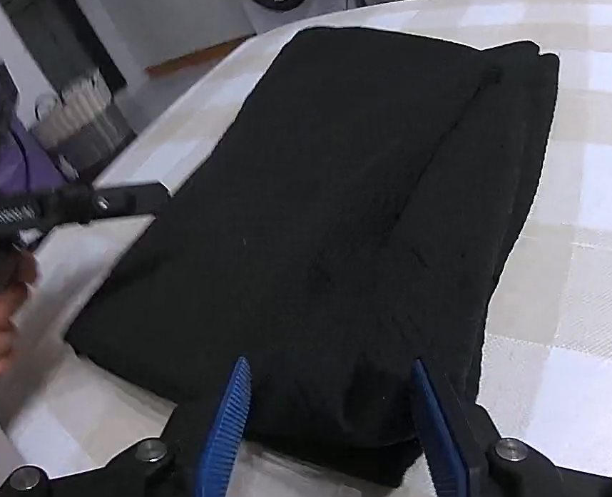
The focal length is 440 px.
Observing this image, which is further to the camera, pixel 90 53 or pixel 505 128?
pixel 90 53

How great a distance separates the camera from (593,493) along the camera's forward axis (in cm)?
6.2

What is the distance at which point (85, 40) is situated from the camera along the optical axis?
2.73 metres

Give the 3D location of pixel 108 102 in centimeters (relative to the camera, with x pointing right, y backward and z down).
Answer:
(-86.2, -169.1, -63.4)

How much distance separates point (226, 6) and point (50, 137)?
4.419 ft

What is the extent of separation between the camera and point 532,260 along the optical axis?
21.0cm

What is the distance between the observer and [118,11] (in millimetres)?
2734

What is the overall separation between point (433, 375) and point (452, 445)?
28 mm

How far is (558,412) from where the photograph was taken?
0.15 meters

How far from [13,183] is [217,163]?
1655mm

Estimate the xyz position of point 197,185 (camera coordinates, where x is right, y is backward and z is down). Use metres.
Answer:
(-0.085, -0.331, -0.049)

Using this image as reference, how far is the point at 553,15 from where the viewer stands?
1.304ft

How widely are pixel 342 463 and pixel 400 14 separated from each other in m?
0.59

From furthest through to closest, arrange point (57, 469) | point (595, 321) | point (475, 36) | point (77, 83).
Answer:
point (77, 83)
point (475, 36)
point (57, 469)
point (595, 321)

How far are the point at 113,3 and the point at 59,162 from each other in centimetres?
176.5

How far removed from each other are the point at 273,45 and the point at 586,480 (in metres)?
0.69

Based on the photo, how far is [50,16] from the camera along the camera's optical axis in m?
2.45

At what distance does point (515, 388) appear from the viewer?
168 mm

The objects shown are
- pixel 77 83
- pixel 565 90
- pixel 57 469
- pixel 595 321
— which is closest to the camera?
pixel 595 321

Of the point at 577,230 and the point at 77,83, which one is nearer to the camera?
the point at 577,230

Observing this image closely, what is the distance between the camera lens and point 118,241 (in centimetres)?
38.6

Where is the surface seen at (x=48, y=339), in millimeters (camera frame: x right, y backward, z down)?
(-224, -328, 77)

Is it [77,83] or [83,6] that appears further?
[83,6]
